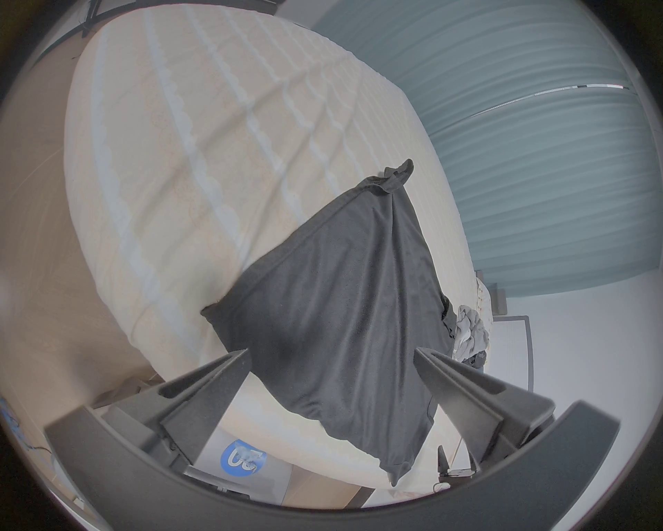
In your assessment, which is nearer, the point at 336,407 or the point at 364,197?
the point at 336,407

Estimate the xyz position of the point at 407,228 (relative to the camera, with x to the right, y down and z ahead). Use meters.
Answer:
(0.156, -0.075, 0.342)

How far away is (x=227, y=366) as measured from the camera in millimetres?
69

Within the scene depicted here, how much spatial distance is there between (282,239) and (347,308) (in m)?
0.10

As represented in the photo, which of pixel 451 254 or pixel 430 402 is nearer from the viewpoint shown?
pixel 430 402

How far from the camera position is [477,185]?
1106mm

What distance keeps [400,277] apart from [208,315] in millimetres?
263

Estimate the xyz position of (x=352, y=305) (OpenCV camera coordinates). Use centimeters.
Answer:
(2.5, 4.6, 20.2)

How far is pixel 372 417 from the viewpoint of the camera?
0.20 metres

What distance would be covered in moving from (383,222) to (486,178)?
1.50m

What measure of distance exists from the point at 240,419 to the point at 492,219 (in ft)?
6.06

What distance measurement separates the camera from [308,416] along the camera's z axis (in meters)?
0.14

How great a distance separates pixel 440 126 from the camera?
40.44 inches

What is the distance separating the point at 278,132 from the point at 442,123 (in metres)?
1.55

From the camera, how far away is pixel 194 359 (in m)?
0.10

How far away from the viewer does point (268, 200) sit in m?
0.15

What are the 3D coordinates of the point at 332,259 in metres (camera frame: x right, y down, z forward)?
(0.002, -0.006, 0.194)

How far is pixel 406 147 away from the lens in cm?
47.2

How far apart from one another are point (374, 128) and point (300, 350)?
0.44 metres

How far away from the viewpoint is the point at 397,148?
0.41 m

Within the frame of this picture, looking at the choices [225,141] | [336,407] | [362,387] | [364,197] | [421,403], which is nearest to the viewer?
[225,141]

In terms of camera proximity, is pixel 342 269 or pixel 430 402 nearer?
pixel 342 269

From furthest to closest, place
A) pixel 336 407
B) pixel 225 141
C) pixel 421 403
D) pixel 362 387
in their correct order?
pixel 421 403 > pixel 362 387 > pixel 336 407 > pixel 225 141
